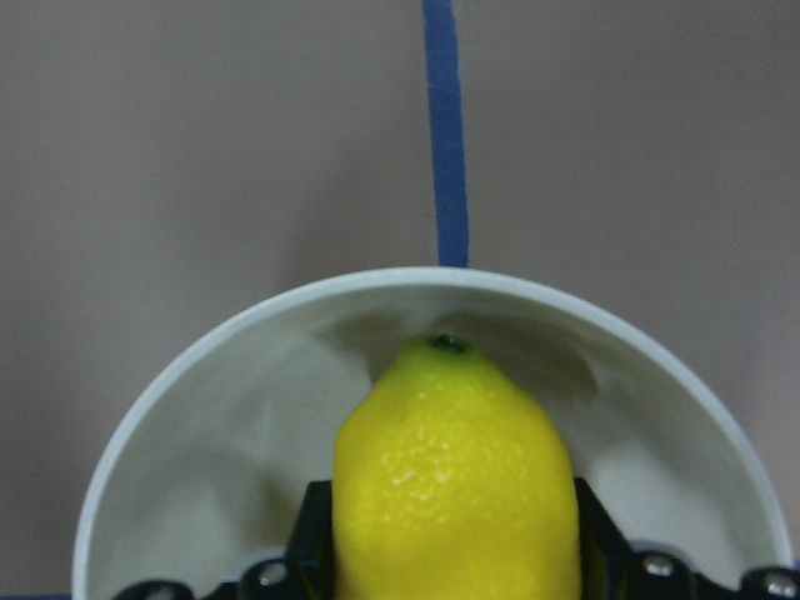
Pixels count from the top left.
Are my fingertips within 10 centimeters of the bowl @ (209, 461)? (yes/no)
yes

